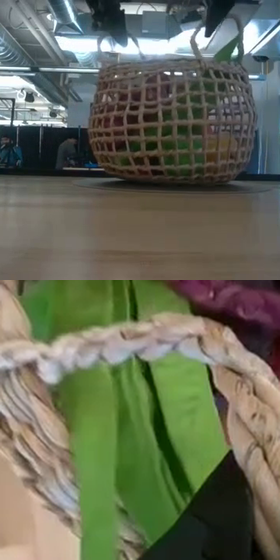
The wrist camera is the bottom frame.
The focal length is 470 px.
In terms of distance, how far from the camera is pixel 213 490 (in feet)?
0.279

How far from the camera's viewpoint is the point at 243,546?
6.6 cm

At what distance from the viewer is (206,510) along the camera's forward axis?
7.7 centimetres

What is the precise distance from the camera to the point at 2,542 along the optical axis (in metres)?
0.379

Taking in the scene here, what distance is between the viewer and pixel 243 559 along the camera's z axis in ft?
0.209
